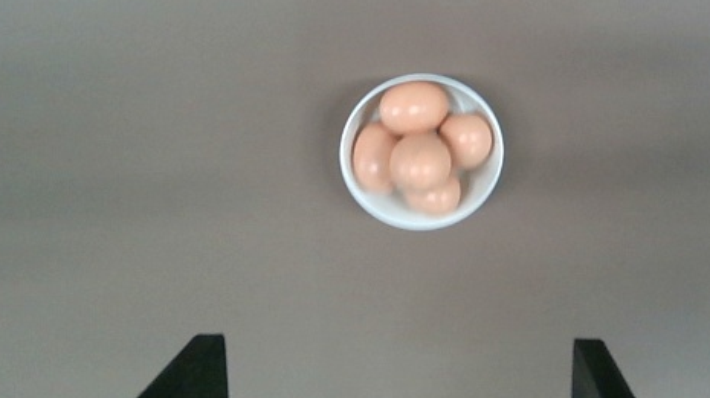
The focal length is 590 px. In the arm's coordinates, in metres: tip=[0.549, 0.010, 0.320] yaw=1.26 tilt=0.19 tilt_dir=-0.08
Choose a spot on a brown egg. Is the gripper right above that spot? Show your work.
Brown egg: pixel (414, 107)
Where the gripper would land: (407, 111)
Offset right in the picture ≈ 0.004 m
Offset up in the picture ≈ 0.002 m
Picture right, in the arm's axes = (cos(yaw), sin(yaw)) = (cos(1.26), sin(1.26)) = (0.306, 0.952)
Picture up, in the arm's axes = (-sin(yaw), cos(yaw)) = (-0.952, 0.306)
Move = offset right × picture right + offset up × picture up = 0.004 × (0.306, 0.952) + 0.002 × (-0.952, 0.306) = (-0.001, 0.004) m
Goal = tip + move = (0.549, 0.010) + (-0.001, 0.004) = (0.548, 0.014) m
Distance to move = √((-0.001)² + 0.004²) = 0.004 m
Lined up (within 0.02 m)? 0.004 < 0.02, so yes
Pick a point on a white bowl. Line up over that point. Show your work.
White bowl: pixel (390, 209)
Where the gripper would land: (407, 111)
Offset right in the picture ≈ -0.016 m
Offset up in the picture ≈ -0.081 m
Picture right, in the arm's axes = (cos(yaw), sin(yaw)) = (cos(1.26), sin(1.26)) = (0.306, 0.952)
Picture up, in the arm's axes = (-sin(yaw), cos(yaw)) = (-0.952, 0.306)
Move = offset right × picture right + offset up × picture up = -0.016 × (0.306, 0.952) + (-0.081) × (-0.952, 0.306) = (0.072, -0.040) m
Goal = tip + move = (0.549, 0.010) + (0.072, -0.040) = (0.621, -0.030) m
Distance to move = √(0.072² + (-0.040)²) = 0.082 m
Lined up before the move (within 0.02 m)? 0.082 ≥ 0.02, so no
